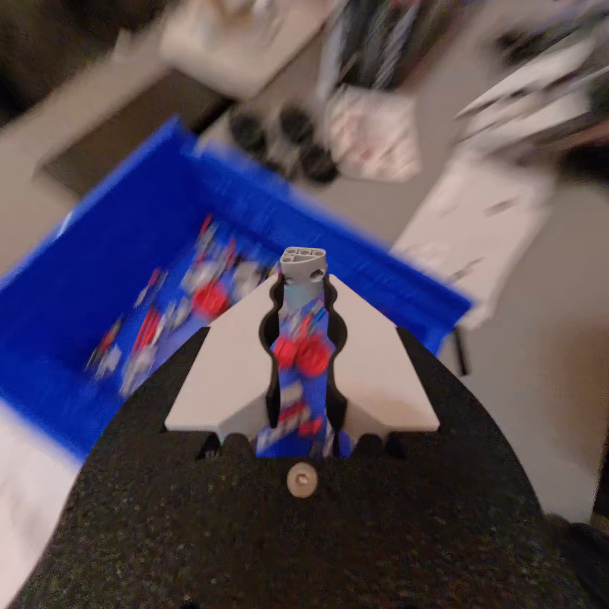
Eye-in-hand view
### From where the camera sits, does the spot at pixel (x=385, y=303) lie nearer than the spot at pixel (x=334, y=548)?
no

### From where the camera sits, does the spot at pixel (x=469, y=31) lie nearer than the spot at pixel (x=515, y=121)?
no

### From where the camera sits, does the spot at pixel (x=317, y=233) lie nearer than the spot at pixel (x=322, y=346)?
yes

